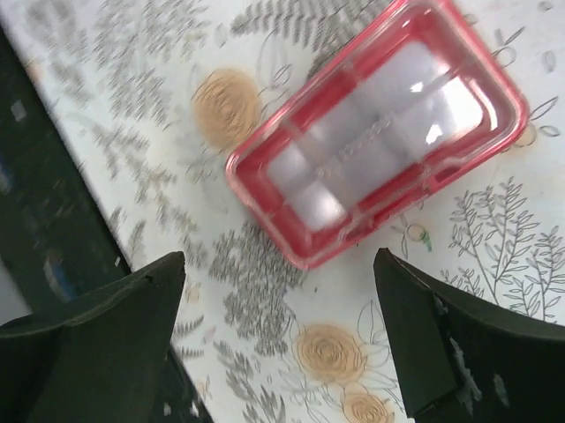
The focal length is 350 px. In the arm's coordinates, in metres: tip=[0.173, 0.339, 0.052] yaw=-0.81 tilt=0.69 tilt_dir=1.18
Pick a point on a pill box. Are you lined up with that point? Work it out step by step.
Pill box: pixel (415, 103)
Spot straight below the gripper: (296, 241)
Error right in the image ~ 0.050 m
Error up in the image ~ 0.066 m
Image right, in the arm's axes = (cos(yaw), sin(yaw)) = (cos(-0.81), sin(-0.81)) = (0.689, -0.724)
Image up, in the arm's axes = (-sin(yaw), cos(yaw)) = (0.724, 0.689)
Move = error right * image right + error up * image up = 0.050 * (0.689, -0.724) + 0.066 * (0.724, 0.689) = (0.082, 0.009) m
Target = tip + move = (0.173, 0.339) + (0.082, 0.009) = (0.255, 0.348) m
Length of the move = sqrt(0.082**2 + 0.009**2) = 0.082 m
Lined up (within 0.02 m)? 0.082 >= 0.02, so no
